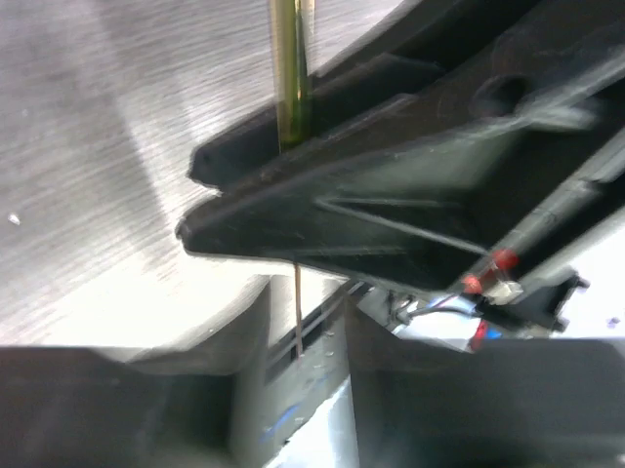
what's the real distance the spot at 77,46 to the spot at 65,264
8.0 centimetres
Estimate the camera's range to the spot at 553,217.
9.5 centimetres
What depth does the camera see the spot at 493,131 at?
7.0 centimetres
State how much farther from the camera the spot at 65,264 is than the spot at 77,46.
2.7 centimetres
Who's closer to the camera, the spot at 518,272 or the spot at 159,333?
the spot at 518,272
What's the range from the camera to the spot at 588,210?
9.2 centimetres
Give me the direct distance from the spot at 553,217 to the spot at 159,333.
18.4 centimetres
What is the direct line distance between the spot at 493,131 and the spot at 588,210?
4.3 centimetres
